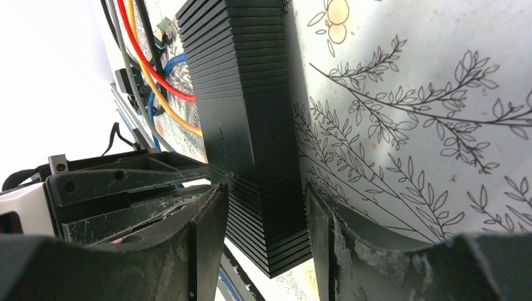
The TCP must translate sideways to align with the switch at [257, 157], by 0.4 cm to the left.
